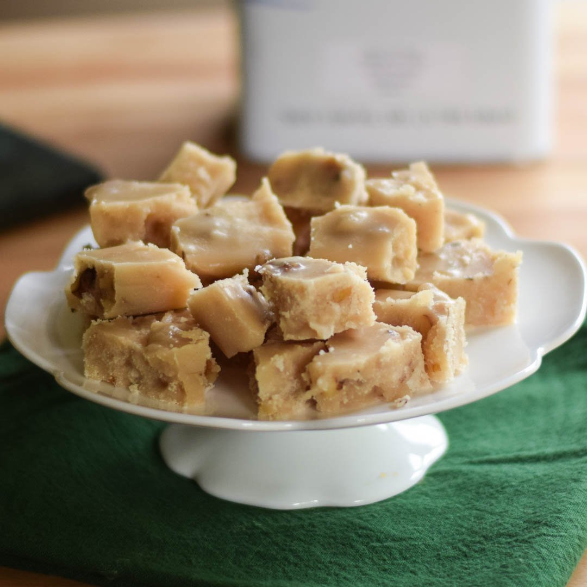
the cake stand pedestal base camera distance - 480 millimeters
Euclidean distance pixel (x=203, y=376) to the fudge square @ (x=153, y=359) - 16 millimeters
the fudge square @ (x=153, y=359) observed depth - 435 millimeters
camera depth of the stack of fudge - 432 millimeters
